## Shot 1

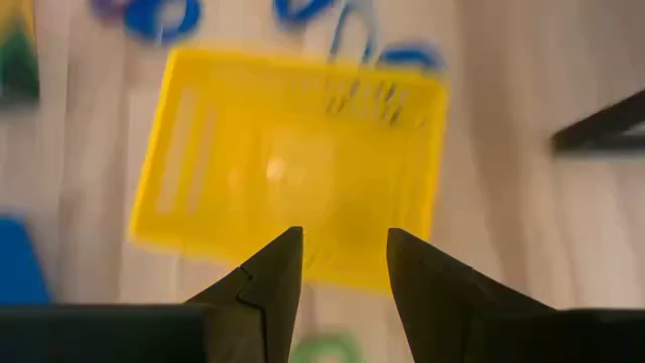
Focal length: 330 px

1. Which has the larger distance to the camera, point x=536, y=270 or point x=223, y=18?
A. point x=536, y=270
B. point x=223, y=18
B
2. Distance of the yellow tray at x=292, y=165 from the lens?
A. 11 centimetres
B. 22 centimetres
B
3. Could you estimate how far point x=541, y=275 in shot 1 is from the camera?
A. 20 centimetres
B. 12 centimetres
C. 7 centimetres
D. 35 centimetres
A
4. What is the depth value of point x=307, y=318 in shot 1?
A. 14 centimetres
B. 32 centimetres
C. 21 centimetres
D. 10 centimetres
C
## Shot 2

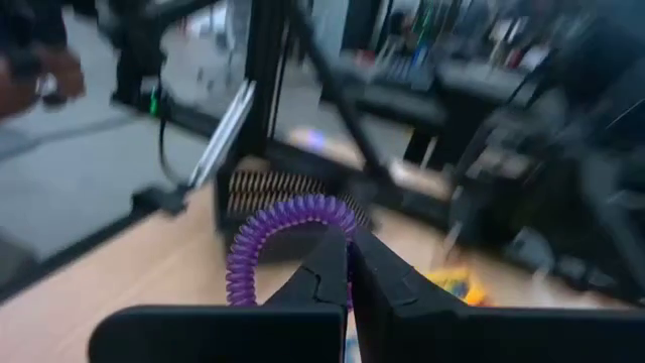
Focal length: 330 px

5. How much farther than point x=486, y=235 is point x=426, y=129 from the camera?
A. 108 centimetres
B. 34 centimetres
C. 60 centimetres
B
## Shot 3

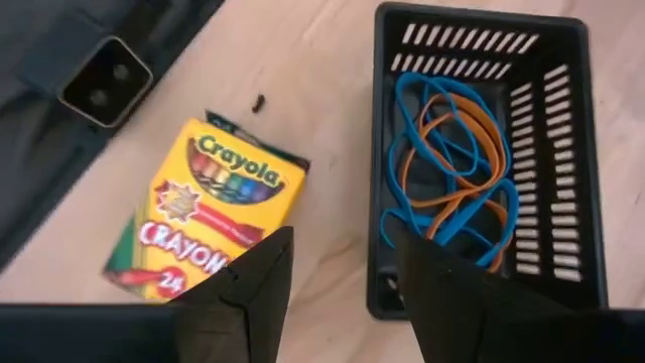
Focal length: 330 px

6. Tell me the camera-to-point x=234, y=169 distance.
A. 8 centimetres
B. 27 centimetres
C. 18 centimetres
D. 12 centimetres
C
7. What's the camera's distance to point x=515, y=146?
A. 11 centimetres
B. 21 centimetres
B
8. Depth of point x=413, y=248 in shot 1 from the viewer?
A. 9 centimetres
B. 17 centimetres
A
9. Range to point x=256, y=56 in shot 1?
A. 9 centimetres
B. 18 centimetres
B
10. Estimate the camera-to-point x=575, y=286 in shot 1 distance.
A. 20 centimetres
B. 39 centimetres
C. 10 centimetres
A
